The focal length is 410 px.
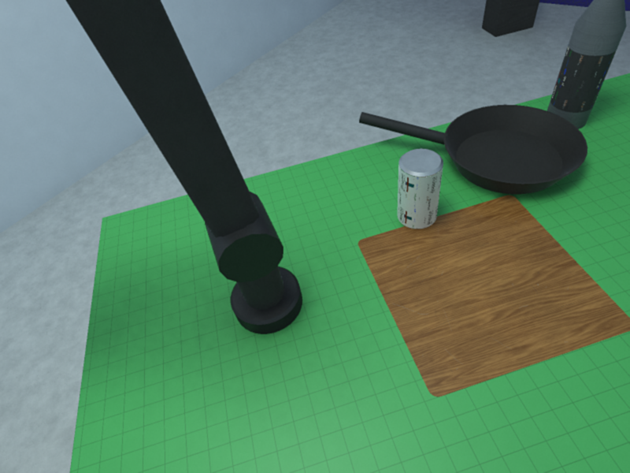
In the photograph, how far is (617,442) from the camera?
1.481 feet

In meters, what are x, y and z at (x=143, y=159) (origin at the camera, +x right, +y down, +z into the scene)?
(-1.054, -0.472, 2.528)

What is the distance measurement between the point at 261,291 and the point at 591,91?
2.299 feet

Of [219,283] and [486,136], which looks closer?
[219,283]

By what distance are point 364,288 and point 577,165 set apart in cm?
42.0

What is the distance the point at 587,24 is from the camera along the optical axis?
690 millimetres

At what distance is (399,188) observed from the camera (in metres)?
0.655

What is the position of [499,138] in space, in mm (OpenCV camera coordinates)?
(369, -196, 821)

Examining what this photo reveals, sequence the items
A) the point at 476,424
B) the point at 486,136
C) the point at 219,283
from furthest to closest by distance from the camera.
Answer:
the point at 486,136 > the point at 219,283 > the point at 476,424

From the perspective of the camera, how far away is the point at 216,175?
0.406m

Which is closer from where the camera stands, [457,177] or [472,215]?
[472,215]

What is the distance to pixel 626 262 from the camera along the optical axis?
1.968ft

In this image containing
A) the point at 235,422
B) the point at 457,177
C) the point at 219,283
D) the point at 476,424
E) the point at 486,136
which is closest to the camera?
the point at 476,424

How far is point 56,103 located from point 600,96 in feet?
8.026

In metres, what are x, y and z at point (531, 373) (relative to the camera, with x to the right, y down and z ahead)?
(0.271, 0.170, 0.513)

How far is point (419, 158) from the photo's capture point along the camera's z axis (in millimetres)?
626

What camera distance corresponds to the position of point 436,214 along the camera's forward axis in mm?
690

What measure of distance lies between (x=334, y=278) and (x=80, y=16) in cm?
46.4

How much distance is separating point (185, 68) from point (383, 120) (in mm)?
531

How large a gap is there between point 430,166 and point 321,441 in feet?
1.320

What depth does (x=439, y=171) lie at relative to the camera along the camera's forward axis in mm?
608

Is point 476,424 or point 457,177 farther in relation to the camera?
point 457,177

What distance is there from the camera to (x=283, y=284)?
59.3cm
